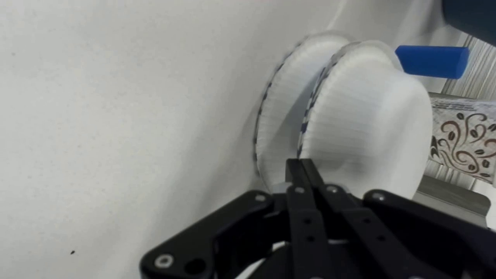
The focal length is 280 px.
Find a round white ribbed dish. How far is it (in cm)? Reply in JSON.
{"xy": [291, 83], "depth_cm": 19.4}
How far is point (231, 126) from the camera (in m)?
0.190
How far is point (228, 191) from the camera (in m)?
0.206
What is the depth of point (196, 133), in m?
0.175
